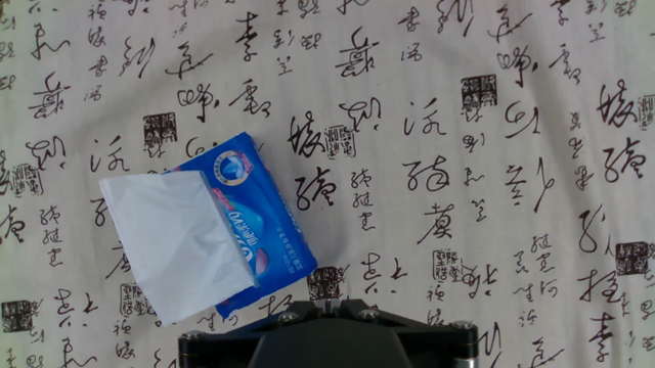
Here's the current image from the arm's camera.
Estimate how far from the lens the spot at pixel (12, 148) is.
0.447 m
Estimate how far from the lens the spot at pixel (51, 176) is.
0.445 m
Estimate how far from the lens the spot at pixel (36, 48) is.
0.446 m
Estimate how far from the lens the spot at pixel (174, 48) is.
0.438 m
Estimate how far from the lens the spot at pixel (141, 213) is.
0.364 m
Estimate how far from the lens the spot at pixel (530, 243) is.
0.430 m
